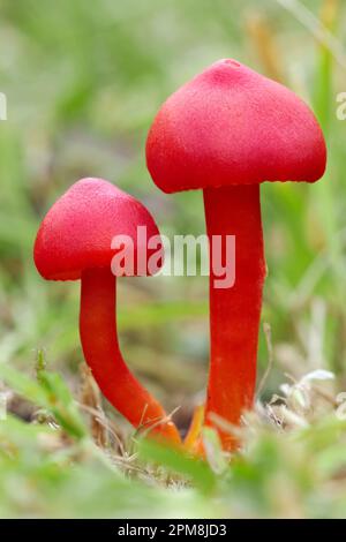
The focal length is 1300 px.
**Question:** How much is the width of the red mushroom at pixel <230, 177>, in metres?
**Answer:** Just about 0.027 m.

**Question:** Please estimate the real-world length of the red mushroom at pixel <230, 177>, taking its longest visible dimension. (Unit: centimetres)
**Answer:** It's about 6.3 cm long.

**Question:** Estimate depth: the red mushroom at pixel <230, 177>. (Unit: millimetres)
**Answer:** The depth is 208 mm.

